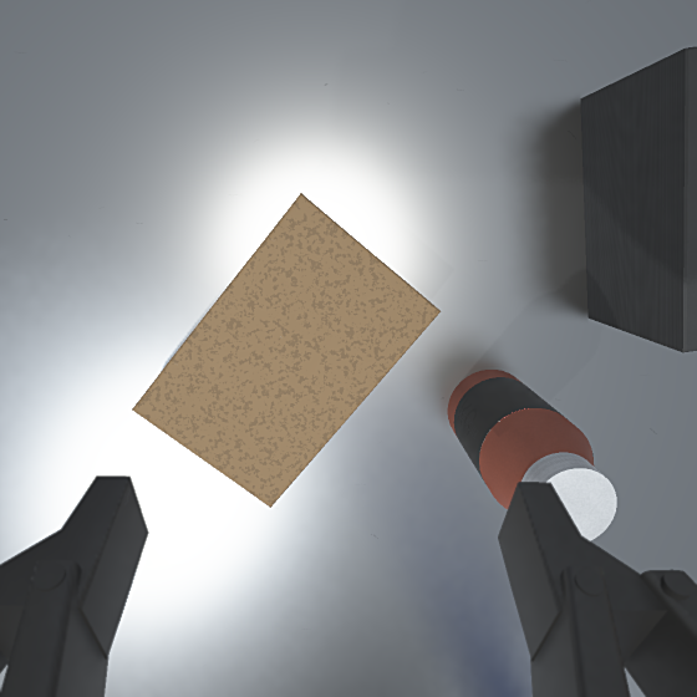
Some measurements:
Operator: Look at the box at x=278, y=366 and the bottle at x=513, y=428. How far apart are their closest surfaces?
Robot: approximately 4.1 centimetres
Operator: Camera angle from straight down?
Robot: approximately 14 degrees
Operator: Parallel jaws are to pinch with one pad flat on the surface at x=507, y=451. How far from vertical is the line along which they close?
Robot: approximately 66 degrees
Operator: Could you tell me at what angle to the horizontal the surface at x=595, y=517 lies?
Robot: approximately 0 degrees
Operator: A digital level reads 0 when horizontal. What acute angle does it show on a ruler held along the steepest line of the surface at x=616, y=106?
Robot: approximately 90 degrees
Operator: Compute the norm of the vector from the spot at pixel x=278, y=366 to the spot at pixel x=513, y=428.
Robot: approximately 10.6 centimetres
